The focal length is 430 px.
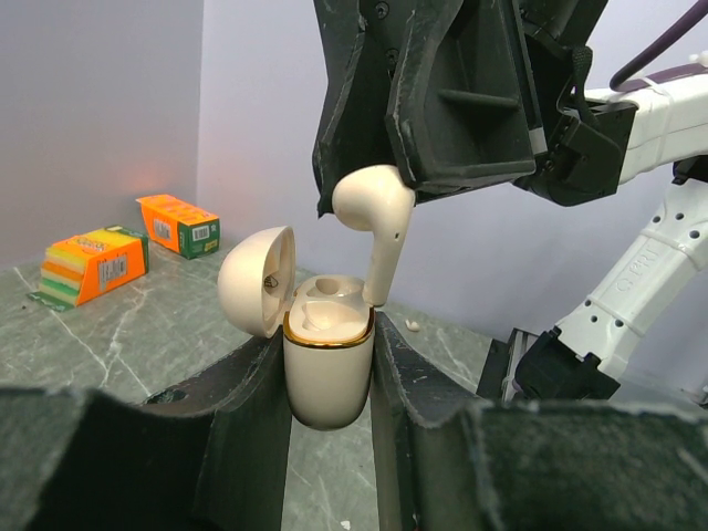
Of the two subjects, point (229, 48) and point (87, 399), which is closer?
point (87, 399)

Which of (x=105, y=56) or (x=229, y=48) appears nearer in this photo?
(x=105, y=56)

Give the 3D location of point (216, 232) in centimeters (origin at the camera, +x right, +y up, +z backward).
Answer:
(-25.8, 6.7, -81.8)

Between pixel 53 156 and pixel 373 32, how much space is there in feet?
2.355

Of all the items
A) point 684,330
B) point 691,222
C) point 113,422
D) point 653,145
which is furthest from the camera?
point 684,330

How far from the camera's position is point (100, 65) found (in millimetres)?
681

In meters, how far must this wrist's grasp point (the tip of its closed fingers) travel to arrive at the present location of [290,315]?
0.036

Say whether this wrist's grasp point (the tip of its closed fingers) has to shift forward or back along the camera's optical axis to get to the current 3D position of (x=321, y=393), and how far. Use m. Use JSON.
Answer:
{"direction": "back", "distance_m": 0.057}

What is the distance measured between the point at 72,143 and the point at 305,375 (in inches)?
30.52

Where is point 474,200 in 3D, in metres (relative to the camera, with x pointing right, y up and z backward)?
(0.200, 0.111, -0.712)

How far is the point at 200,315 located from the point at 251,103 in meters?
0.428

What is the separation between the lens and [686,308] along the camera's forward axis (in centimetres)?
64.1

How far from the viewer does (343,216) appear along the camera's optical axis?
0.322 ft

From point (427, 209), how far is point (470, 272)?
0.133 meters

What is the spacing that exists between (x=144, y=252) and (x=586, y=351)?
0.636 m

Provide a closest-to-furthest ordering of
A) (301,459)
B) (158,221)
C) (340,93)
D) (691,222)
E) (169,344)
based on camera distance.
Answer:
(301,459), (340,93), (691,222), (169,344), (158,221)

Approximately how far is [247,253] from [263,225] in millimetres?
820

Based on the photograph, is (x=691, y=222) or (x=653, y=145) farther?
(x=691, y=222)

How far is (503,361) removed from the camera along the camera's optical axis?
0.673 metres

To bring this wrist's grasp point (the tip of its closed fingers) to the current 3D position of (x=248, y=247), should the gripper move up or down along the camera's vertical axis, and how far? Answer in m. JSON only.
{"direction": "up", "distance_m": 0.023}

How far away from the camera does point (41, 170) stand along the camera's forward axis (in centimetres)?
66.0

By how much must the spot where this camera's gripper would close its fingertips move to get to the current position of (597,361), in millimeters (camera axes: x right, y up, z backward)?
(238, -70, -256)

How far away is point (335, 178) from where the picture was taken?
0.099 metres

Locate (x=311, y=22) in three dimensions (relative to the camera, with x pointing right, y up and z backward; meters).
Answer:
(-0.070, 0.415, -0.727)

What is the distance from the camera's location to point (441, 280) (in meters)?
0.780

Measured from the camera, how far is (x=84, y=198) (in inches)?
29.15

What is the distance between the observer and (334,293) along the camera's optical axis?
0.130 meters
